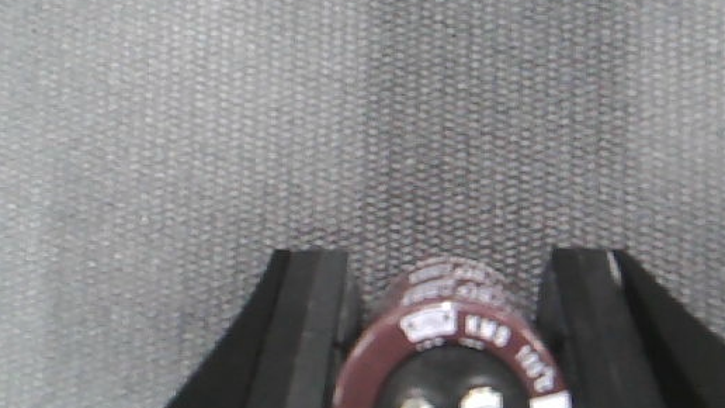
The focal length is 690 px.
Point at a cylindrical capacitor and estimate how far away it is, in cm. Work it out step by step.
Position in the image: (451, 386)
Opposite edges: (344, 365), (555, 365)
Size in pixels = 555 − 344 = 211 px
True size ≈ 2.5 cm
Depth = focal length × true size / size in pixels = 690 × 2.5 / 211 = 8.2 cm
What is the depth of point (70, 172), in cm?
13.0
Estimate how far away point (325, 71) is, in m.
0.128
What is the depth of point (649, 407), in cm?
7.9
